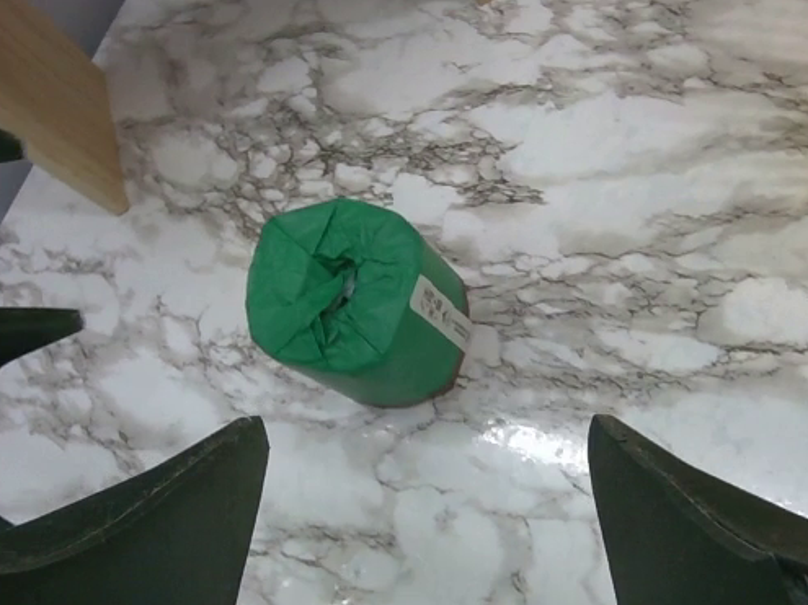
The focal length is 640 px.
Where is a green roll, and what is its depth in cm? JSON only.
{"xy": [356, 305], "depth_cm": 35.7}
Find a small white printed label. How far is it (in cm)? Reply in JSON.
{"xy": [430, 304], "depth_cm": 36.9}
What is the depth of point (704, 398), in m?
0.39
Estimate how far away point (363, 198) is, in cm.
52.0
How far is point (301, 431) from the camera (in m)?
0.47
